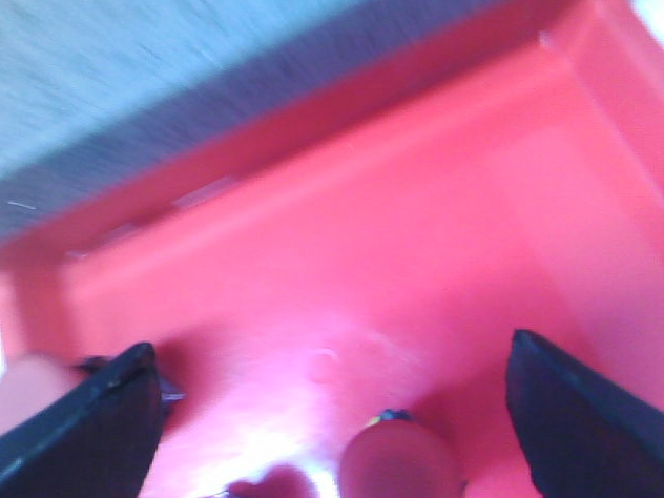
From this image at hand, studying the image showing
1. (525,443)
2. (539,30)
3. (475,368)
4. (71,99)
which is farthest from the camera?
(539,30)

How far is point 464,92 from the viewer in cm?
26.3

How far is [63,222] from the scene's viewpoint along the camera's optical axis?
0.233m

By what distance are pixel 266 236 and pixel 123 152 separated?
0.082m

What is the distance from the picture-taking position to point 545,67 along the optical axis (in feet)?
0.853

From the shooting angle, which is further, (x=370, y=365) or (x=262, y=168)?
(x=262, y=168)

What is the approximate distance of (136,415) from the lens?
10.0 centimetres

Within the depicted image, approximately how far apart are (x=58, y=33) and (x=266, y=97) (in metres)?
0.081

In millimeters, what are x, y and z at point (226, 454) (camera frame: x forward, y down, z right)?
(238, 93, -48)

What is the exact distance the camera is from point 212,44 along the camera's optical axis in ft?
0.589

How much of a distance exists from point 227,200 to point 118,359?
0.569 feet

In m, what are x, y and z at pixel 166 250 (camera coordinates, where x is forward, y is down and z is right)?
(0.269, 0.001, -0.086)

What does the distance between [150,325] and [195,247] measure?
0.044m

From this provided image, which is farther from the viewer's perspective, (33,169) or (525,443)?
(33,169)

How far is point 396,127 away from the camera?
10.41 inches

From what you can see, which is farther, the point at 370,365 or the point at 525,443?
the point at 370,365

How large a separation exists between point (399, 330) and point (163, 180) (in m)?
0.128

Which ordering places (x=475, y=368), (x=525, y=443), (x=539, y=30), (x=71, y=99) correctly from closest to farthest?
(x=525, y=443) → (x=71, y=99) → (x=475, y=368) → (x=539, y=30)

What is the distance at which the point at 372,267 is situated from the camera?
24.9cm

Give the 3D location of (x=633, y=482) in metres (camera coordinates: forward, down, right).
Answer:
(0.073, 0.032, 0.041)

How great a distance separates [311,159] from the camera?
0.268m

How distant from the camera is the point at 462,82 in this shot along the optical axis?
0.866 ft

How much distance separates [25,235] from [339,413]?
160 millimetres
